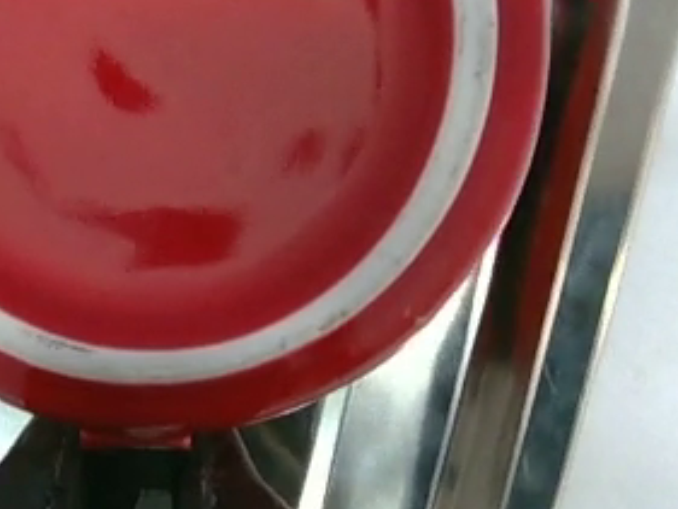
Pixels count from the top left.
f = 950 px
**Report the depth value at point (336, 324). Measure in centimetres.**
10.8 centimetres

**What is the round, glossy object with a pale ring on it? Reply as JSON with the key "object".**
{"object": "red ceramic dish or mug, seen from its underside"}

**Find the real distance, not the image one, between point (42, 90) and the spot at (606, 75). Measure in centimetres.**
11.2 centimetres

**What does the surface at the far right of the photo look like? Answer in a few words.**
a plain, pale grey-white surface

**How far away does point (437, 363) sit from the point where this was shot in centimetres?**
18.6 centimetres

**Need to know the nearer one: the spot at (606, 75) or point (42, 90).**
point (42, 90)

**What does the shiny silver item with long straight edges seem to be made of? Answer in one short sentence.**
It seems to be made of polished metal.

